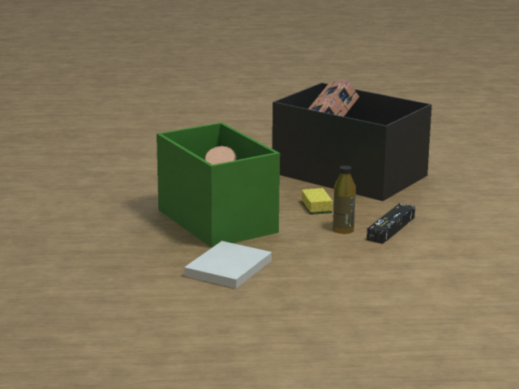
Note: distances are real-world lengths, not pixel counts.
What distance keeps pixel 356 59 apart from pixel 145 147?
1.333 metres

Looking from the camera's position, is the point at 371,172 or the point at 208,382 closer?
the point at 208,382

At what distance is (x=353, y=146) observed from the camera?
11.040 ft

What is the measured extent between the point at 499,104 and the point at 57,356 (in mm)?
2238

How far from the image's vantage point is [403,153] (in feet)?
11.155

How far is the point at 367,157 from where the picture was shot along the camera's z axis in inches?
131.83

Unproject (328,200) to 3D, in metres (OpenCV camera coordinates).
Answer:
(0.185, 0.016, 3.262)

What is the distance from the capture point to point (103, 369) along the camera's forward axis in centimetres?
246.9

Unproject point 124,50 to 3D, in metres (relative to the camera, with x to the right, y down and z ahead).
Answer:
(-0.551, -0.587, 4.916)

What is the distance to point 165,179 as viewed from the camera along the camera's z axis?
3215 millimetres

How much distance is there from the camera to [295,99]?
3578 mm

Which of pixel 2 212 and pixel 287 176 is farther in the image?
pixel 287 176

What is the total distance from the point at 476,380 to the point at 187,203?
3.255 ft

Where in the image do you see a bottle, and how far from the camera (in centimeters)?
(344, 203), 311.0 centimeters

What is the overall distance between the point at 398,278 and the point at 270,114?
1344mm

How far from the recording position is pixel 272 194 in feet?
10.154

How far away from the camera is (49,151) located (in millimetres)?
3733

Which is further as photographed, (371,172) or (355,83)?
(355,83)

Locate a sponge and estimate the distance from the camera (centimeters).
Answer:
(316, 201), 325.5 centimeters
